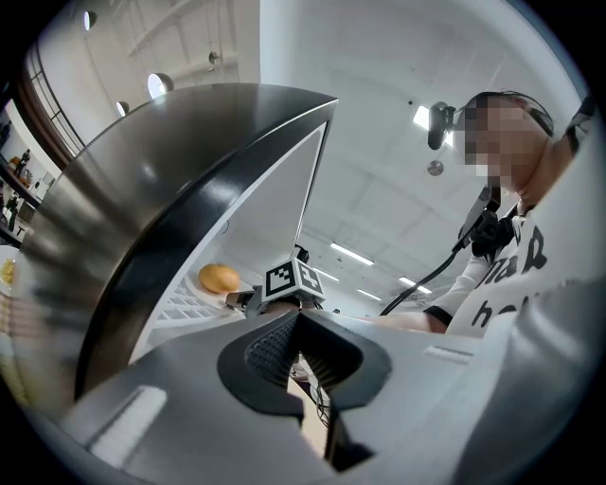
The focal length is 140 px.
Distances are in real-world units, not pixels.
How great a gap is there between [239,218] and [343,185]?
3.10m

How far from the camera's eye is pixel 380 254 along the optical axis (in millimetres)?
4069

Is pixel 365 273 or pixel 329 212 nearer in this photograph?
pixel 329 212

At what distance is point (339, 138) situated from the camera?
2.23m

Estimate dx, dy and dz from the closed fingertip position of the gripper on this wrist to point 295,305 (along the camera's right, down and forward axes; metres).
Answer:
(-0.016, 0.053, 0.112)

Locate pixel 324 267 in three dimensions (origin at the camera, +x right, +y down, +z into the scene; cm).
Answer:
(100.1, 114.9, 600.3)

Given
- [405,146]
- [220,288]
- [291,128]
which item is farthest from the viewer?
[405,146]

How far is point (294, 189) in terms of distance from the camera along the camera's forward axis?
22.1 centimetres

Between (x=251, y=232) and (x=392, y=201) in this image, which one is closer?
(x=251, y=232)

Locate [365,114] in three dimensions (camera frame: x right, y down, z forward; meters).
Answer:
(1.007, -1.993, 1.693)

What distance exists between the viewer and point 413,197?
240.5 cm

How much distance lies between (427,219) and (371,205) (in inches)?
52.37

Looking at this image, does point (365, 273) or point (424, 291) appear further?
point (365, 273)

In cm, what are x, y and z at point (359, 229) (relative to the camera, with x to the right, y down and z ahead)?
(161.8, -30.9, 378.5)

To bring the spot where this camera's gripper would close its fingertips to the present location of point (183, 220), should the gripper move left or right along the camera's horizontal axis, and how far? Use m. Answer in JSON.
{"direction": "left", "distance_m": 0.047}

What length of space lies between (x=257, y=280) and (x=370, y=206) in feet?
11.01

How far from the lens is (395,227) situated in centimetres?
318.2

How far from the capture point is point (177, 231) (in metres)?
0.04

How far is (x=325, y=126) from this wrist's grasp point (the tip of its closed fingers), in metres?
0.17

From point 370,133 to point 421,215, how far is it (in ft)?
6.77

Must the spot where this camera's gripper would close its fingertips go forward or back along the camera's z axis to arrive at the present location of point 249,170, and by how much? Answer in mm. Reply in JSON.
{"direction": "back", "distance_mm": 50}

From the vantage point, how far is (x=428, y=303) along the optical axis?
386.7cm

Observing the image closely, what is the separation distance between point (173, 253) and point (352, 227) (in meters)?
4.11

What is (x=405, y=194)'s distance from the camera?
245.1cm

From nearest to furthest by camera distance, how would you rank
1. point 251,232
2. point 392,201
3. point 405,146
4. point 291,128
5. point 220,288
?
point 291,128, point 220,288, point 251,232, point 405,146, point 392,201

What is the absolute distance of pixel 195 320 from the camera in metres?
0.14

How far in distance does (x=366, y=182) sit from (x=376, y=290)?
15.376 ft
